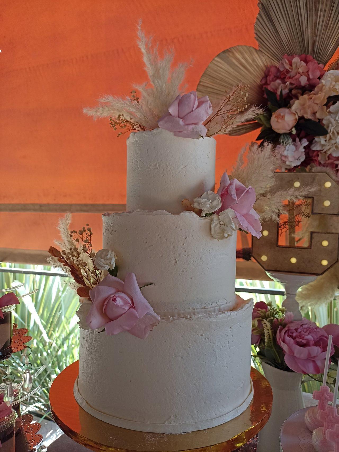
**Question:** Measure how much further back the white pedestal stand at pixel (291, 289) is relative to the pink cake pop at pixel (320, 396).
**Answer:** 26.3 cm

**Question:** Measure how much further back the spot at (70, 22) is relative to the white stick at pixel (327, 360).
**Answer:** 57.5 cm

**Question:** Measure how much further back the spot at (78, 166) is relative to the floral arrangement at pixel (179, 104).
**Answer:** 61.5 cm

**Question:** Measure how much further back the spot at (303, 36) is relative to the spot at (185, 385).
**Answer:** 27.7 cm

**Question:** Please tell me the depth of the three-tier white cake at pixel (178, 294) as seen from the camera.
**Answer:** 61.2 cm

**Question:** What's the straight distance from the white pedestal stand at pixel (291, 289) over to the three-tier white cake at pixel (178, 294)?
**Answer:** 35.1 cm

